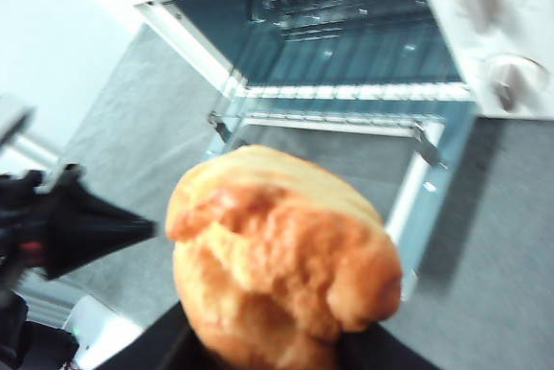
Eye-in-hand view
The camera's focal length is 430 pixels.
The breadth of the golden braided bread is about 1.9in.
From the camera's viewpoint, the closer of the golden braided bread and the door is the golden braided bread.
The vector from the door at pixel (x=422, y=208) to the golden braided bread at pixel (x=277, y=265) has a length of 10.6in.
